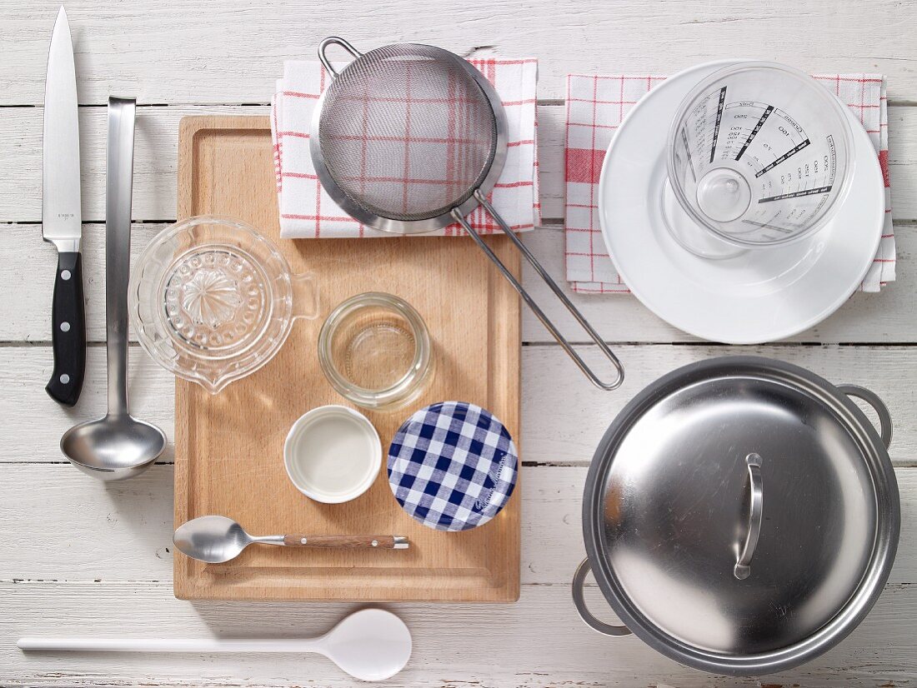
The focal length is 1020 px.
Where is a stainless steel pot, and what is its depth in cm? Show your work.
Position in the image: (741, 516)
Edges: (595, 629), (884, 406)
Span in the image = √((884 - 595)² + (629 - 406)²) = 365 px
Physical span ≈ 25.3 cm
Distance = focal length × physical span / span in the image = 1020 × 25.3 / 365 = 70.7 cm
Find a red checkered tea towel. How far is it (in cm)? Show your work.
Position in the image: (601, 129)
Edges: (568, 176), (887, 146)
Span in the image = √((887 - 568)² + (176 - 146)²) = 320 px
Physical span ≈ 25.0 cm
Distance = focal length × physical span / span in the image = 1020 × 25.0 / 320 = 79.7 cm
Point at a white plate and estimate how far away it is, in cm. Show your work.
Position in the image: (742, 277)
Edges: (598, 184), (854, 289)
Span in the image = √((854 - 598)² + (289 - 184)²) = 277 px
Physical span ≈ 21.0 cm
Distance = focal length × physical span / span in the image = 1020 × 21.0 / 277 = 77.3 cm
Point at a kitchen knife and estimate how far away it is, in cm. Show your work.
Position in the image: (63, 216)
Edges: (61, 9), (69, 405)
Span in the image = √((69 - 61)² + (405 - 9)²) = 396 px
Physical span ≈ 31.6 cm
Distance = focal length × physical span / span in the image = 1020 × 31.6 / 396 = 81.4 cm
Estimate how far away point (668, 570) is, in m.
0.71
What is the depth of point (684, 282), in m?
0.78
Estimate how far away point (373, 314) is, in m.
0.78
